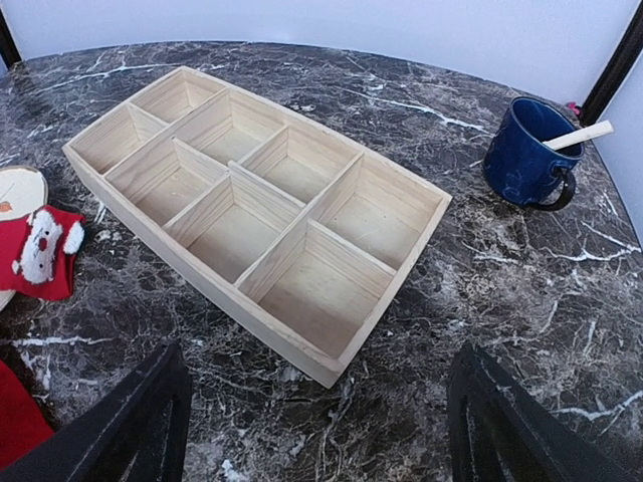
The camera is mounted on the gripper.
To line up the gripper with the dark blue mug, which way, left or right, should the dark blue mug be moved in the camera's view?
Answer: left
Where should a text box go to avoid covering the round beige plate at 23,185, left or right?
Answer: right
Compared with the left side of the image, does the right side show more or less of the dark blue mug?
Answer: more
